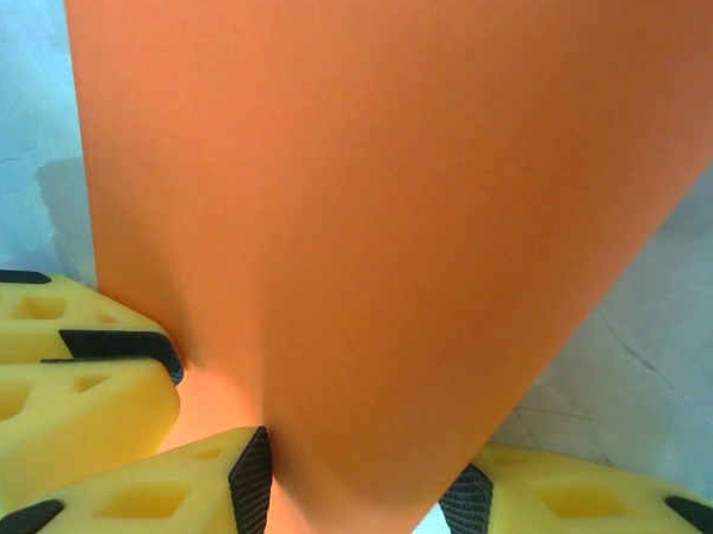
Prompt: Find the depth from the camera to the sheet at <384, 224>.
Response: That's 0.061 m.

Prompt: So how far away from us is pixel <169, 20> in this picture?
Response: Estimated at 0.070 m.

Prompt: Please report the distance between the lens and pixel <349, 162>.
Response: Roughly 0.061 m from the viewpoint.

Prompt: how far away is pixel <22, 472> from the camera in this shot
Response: Roughly 0.069 m from the viewpoint.

